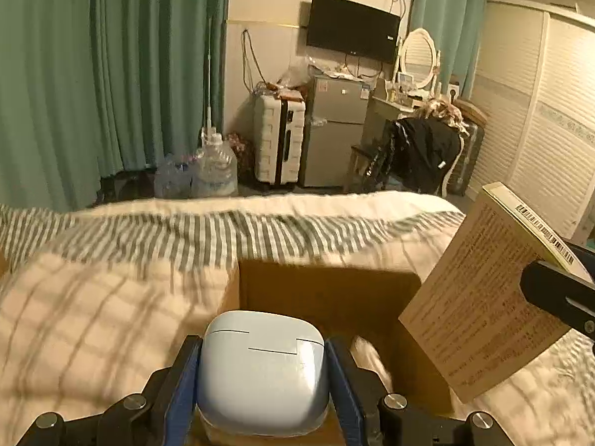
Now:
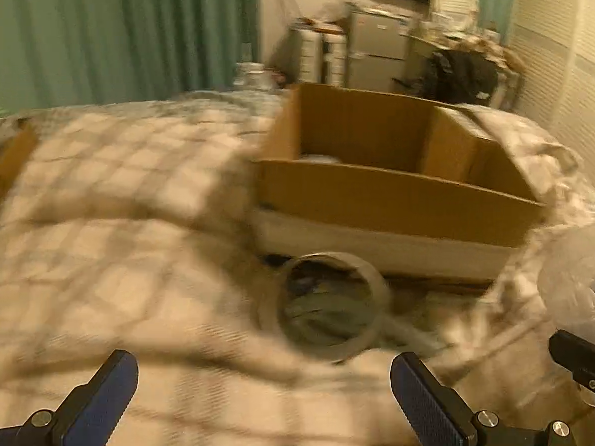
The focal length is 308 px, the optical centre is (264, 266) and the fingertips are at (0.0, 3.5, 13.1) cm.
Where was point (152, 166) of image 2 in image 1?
[108, 349]
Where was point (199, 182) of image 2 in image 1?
[150, 366]
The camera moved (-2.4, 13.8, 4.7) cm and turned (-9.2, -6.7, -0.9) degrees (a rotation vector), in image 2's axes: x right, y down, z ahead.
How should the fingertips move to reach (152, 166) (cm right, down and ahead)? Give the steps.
Same point in image 1: (108, 349)
Lens distortion: too large to triangulate
Depth by eye ≈ 27.9 cm
Right of the camera ≈ -11.1 cm
Down from the camera ≈ -9.9 cm
From the fingertips = (right, down, depth) − fingertips = (-11.1, -9.9, 27.9) − (0.0, 3.5, 13.1) = (-11.1, -13.4, 14.8) cm
Between the fingers? no
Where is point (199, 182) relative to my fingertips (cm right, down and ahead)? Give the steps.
Same point in image 1: (150, 366)
Lens distortion: too large to triangulate
Depth by eye ≈ 28.8 cm
Right of the camera ≈ -6.4 cm
Down from the camera ≈ -8.2 cm
From the fingertips = (right, down, depth) − fingertips = (-6.4, -8.2, 28.8) − (0.0, 3.5, 13.1) = (-6.4, -11.7, 15.7) cm
Between the fingers? no
